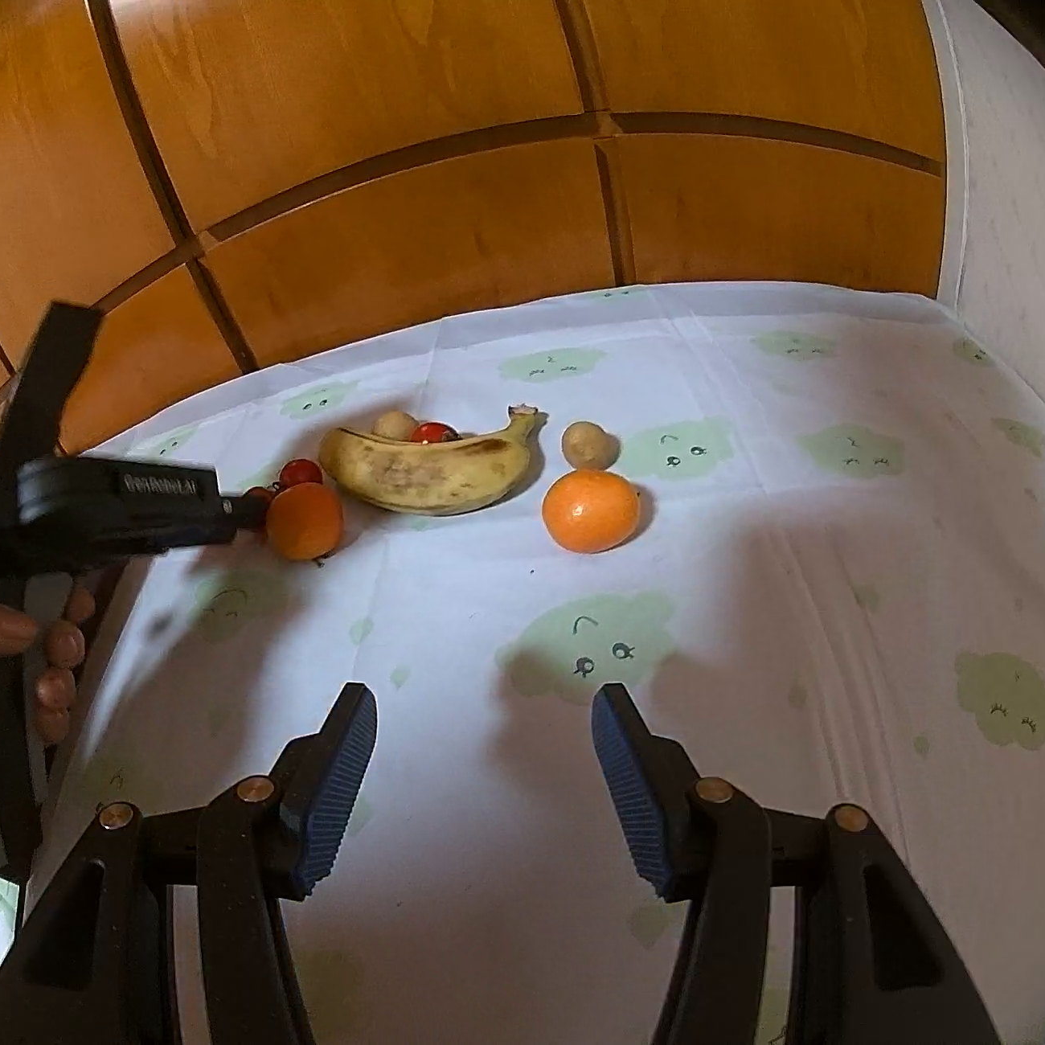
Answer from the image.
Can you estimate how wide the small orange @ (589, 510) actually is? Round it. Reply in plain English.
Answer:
The width across the small orange @ (589, 510) works out to 4 centimeters.
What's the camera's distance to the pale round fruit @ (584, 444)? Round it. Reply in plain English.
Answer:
The pale round fruit @ (584, 444) is at a depth of 23 centimeters.
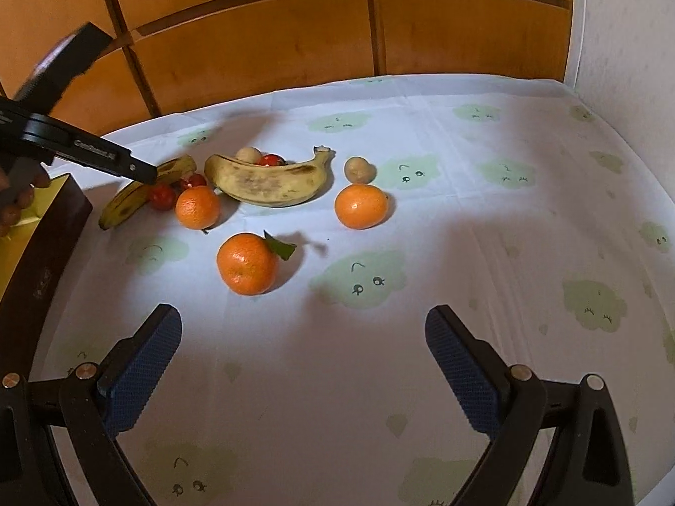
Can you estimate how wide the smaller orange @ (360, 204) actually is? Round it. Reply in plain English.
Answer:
The width across the smaller orange @ (360, 204) works out to 4 centimeters.
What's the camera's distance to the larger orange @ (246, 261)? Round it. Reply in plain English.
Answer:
The larger orange @ (246, 261) is at a depth of 19 centimeters.
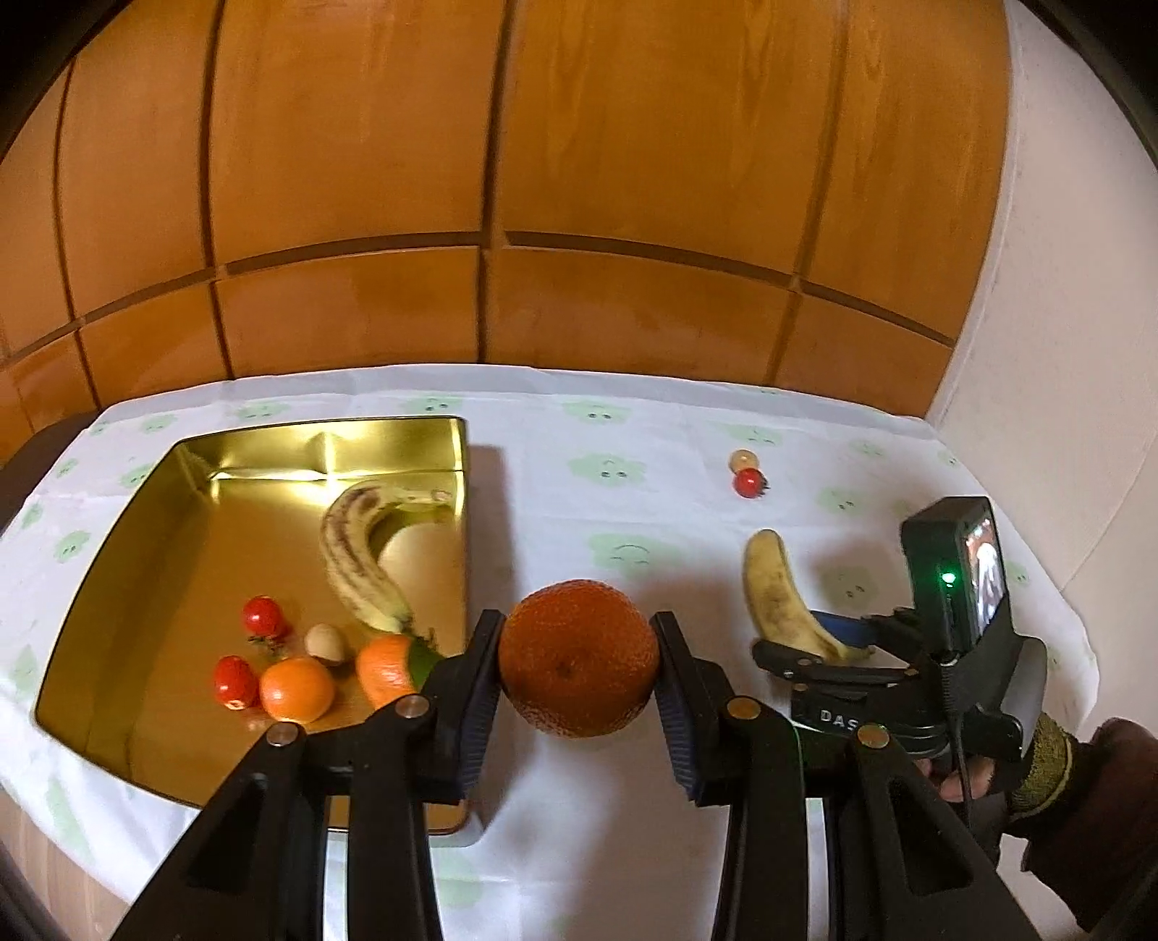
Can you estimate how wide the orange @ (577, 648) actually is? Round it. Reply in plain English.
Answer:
The width across the orange @ (577, 648) works out to 4 centimeters.
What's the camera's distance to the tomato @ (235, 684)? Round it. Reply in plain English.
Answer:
The tomato @ (235, 684) is at a depth of 17 centimeters.
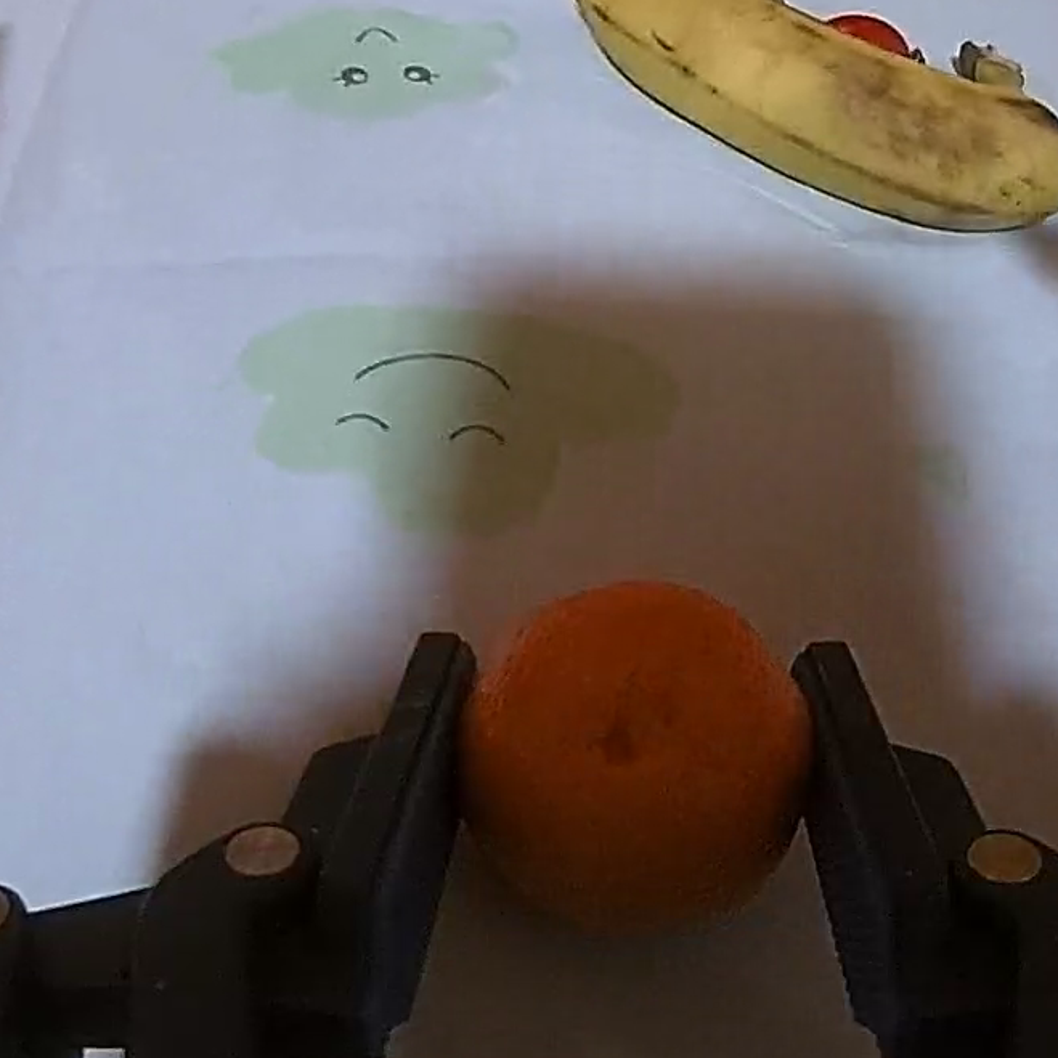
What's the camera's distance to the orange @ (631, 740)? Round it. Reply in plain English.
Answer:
The orange @ (631, 740) is at a depth of 9 centimeters.
